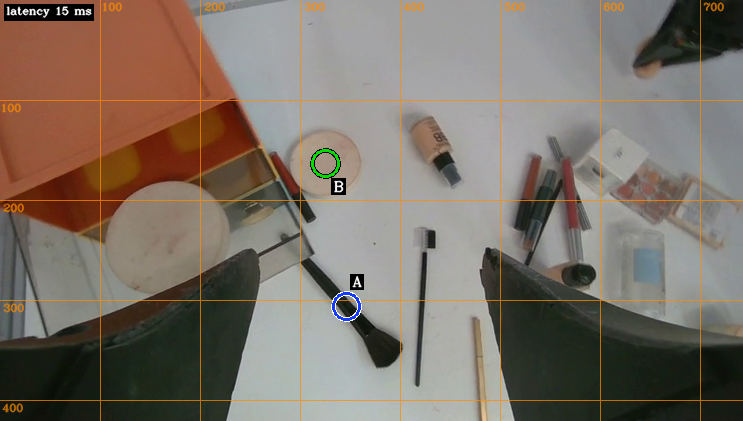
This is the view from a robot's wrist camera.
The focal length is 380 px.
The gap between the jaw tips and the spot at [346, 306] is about 287 millimeters.
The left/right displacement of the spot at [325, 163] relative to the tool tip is 58 millimeters left.
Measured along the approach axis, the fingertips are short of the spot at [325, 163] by 267 millimeters.
